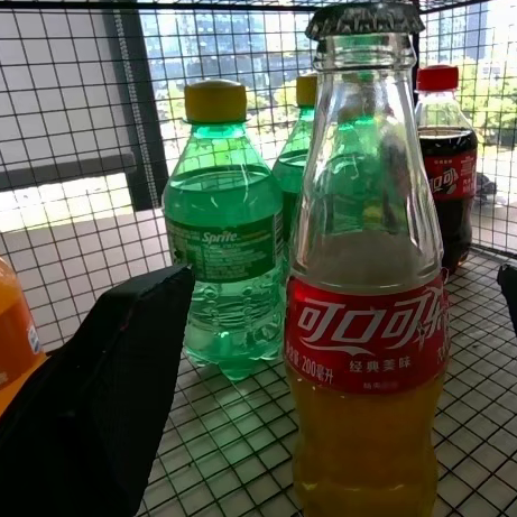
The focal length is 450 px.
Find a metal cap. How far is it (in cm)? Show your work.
Position in the image: (365, 22)
Endpoints: (309, 24), (418, 15)
Apparent size = √((418 − 309)² + (24 − 15)²) = 109 px
True size ≈ 2.9 cm
Depth = focal length × true size ÷ apparent size = 450 × 2.9 ÷ 109 = 12.0 cm
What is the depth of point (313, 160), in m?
0.13
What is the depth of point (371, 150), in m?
0.13
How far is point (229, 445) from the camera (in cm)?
20.9
